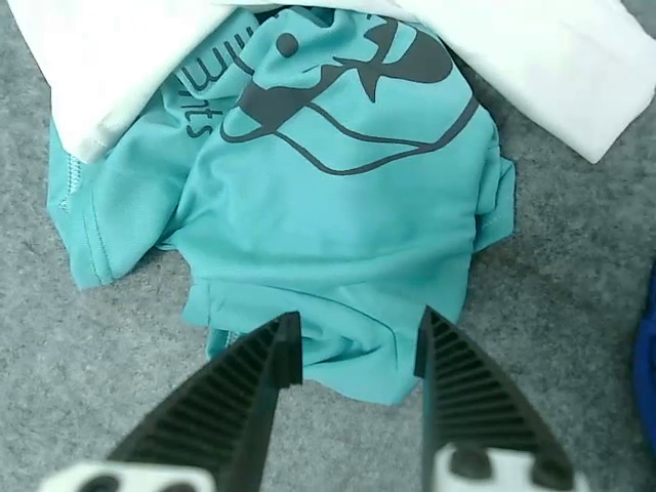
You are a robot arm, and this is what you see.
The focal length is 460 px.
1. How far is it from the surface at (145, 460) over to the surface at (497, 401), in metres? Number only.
0.068
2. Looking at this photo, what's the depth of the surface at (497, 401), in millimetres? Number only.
94
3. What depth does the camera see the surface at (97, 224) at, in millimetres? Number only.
219
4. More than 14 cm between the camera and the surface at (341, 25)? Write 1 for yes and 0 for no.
1
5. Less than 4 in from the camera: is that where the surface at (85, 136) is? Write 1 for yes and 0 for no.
0
